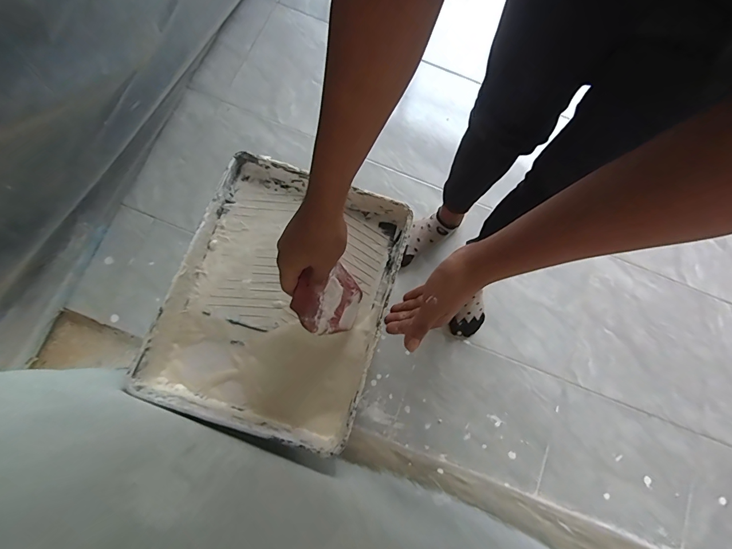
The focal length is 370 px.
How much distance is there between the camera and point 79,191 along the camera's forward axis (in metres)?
0.750

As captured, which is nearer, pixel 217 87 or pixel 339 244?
pixel 339 244

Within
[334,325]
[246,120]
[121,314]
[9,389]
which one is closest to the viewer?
[9,389]

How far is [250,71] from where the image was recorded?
1097 mm

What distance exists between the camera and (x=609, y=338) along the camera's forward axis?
40.57 inches

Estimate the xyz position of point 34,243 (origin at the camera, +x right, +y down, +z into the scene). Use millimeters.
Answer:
(-612, -58, 691)

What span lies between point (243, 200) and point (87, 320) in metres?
0.678

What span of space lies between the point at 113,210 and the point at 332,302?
0.774 m

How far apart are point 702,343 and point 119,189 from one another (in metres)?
1.593

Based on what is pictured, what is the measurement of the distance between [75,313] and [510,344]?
1118mm

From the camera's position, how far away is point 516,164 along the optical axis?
0.782 metres

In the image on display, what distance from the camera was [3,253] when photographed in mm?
635

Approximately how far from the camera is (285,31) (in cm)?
113.9

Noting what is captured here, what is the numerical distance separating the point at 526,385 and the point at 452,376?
0.202 m

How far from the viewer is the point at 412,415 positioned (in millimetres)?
956

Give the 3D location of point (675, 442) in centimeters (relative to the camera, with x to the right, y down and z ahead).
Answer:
(81.4, 44.3, 98.7)

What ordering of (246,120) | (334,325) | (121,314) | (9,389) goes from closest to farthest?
(9,389) → (334,325) → (121,314) → (246,120)

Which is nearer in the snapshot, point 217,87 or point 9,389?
point 9,389

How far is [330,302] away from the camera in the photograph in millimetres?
493

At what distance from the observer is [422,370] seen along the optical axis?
98.1 cm

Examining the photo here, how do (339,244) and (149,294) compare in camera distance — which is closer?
(339,244)

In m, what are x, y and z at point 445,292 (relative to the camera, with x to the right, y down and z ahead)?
(0.084, 0.019, 0.397)

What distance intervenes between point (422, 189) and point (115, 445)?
965mm
